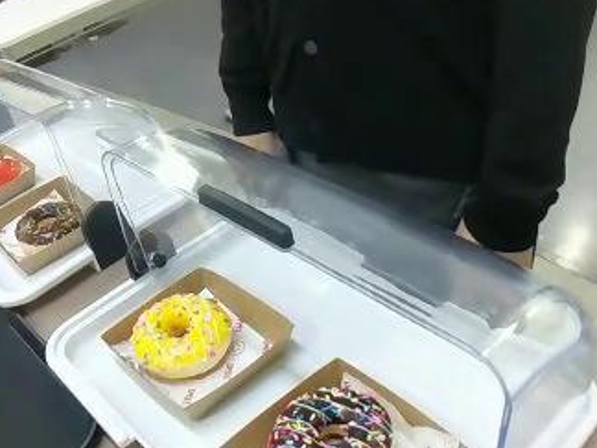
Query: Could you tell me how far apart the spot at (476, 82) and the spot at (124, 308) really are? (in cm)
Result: Approximately 41.7cm
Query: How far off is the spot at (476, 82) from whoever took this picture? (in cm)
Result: Approximately 61.9cm
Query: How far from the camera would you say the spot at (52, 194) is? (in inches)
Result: Approximately 34.7in
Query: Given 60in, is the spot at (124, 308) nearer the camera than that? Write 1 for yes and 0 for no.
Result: 1
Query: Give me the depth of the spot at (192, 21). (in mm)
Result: Approximately 4112mm
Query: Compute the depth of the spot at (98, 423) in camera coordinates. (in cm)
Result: Approximately 53.2cm
